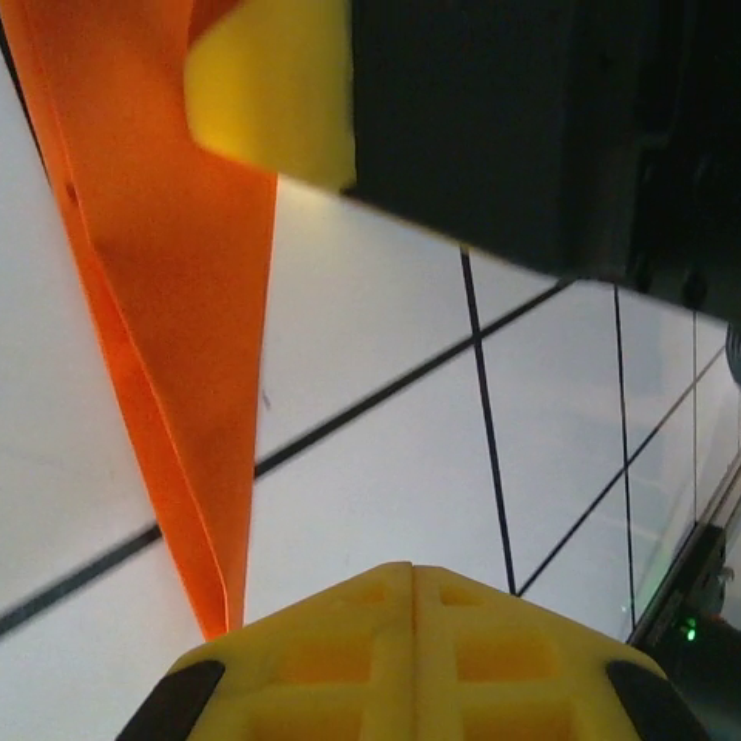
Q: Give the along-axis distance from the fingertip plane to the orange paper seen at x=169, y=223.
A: 38 mm
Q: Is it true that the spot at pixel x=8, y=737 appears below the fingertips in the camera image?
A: yes
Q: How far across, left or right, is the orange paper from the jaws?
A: left 41 mm
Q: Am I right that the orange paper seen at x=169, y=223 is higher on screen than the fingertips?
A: yes
